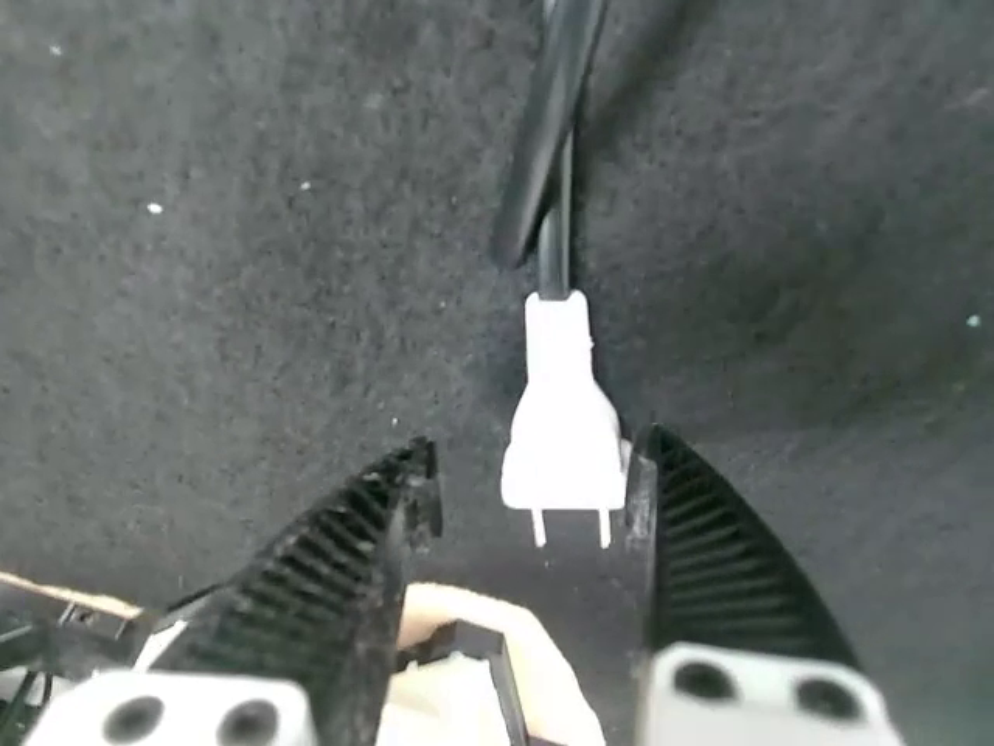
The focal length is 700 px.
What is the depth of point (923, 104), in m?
0.09
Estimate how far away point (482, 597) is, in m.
0.17
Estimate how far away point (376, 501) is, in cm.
11.1
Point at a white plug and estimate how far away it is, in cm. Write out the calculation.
Pixel: (567, 451)
Edges: (516, 413), (618, 425)
Apparent size = √((618 − 516)² + (425 − 413)²) = 103 px
Physical size ≈ 1.8 cm
Distance from the camera = focal length × physical size / apparent size = 700 × 1.8 / 103 = 12.2 cm
